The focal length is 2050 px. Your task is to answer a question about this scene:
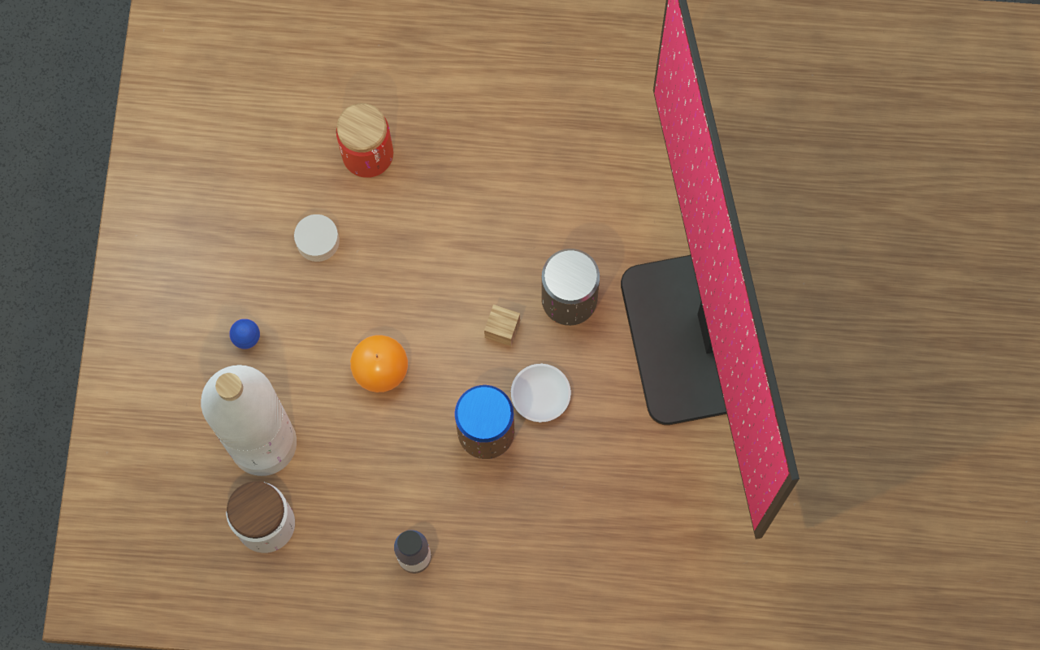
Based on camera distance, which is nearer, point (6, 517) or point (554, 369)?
point (554, 369)

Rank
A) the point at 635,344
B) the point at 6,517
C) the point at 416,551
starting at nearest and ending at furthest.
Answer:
the point at 416,551 < the point at 635,344 < the point at 6,517

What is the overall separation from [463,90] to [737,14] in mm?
392

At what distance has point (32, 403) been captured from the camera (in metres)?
3.59

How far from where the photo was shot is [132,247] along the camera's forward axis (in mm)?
2736

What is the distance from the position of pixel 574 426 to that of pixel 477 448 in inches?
5.72

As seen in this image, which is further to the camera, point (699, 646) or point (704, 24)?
point (704, 24)

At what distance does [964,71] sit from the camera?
2795 millimetres

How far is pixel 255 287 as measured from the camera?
2720 mm

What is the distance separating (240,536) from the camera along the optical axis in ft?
8.33

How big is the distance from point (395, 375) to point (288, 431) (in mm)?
159

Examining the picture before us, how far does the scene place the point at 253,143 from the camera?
109.23 inches

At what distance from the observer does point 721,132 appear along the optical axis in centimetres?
277.4

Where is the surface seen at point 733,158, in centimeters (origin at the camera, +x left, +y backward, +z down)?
(-28.8, -276.4, -22.4)

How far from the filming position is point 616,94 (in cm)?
279.0

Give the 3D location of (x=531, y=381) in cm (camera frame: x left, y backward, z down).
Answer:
(-1.5, -267.8, 7.4)

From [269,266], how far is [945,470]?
0.93 m

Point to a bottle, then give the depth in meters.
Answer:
(249, 420), 2.412 meters
